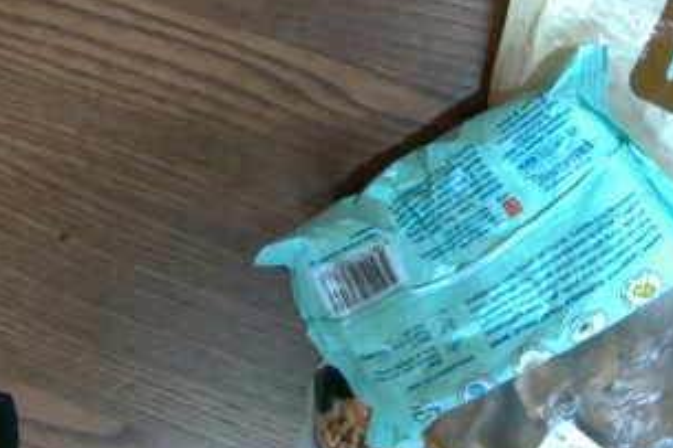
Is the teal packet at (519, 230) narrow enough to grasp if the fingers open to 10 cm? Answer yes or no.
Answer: Yes
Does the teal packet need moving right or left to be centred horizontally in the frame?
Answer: Left
